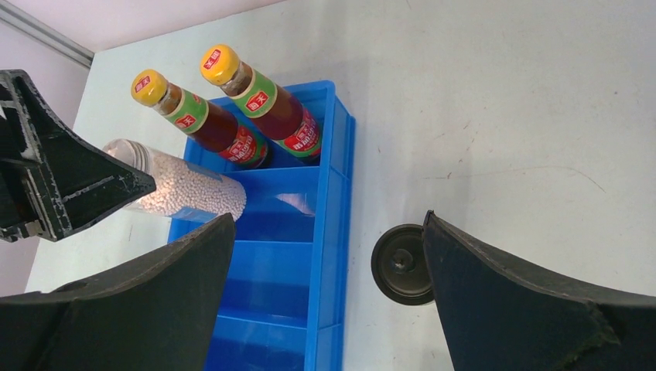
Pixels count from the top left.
Operator: I want to know how far the point at (x=251, y=168) is from the camera.
Robot: 439 mm
Operator: I'm trying to tell which is farther from the camera, the point at (x=258, y=312) or the point at (x=119, y=16).
Robot: The point at (x=119, y=16)
Operator: Distance, the point at (x=566, y=246) to the point at (x=526, y=288)?
Robot: 297 mm
Operator: What's the distance to the point at (x=526, y=288) from the camera position?
Robot: 73 mm
Operator: Do you think the point at (x=180, y=67) or the point at (x=566, y=246) is closer to the camera?
Robot: The point at (x=566, y=246)
Operator: What is the direct line distance between the point at (x=112, y=352) and the point at (x=251, y=168)?
Robot: 383 mm
Operator: Distance between the point at (x=258, y=312) and the point at (x=180, y=67) please
Robot: 454 mm
Operator: Find the distance between the point at (x=112, y=352) and the camera.
Robot: 66 mm
